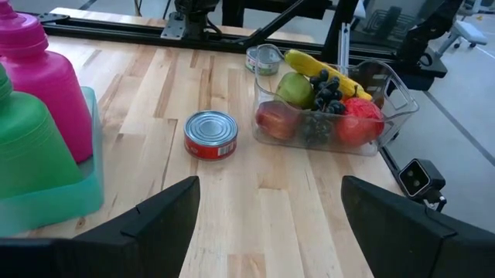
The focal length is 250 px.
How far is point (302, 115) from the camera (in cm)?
38.0
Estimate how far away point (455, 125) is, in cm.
233.1
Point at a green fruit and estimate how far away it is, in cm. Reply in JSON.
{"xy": [295, 89], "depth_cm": 44.6}
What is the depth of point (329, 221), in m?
0.339
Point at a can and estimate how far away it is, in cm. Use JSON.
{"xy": [210, 127], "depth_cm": 39.5}
